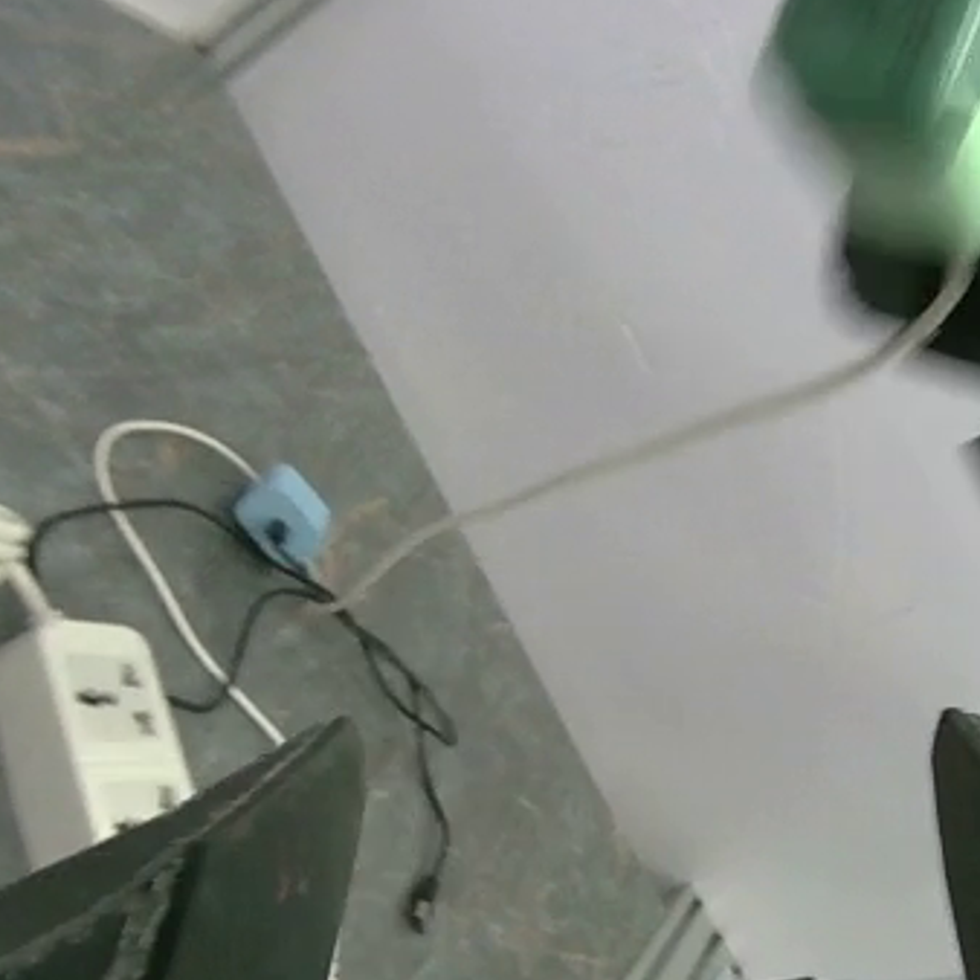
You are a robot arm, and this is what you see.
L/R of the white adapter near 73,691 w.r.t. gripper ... Left
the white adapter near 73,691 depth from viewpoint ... 391 mm
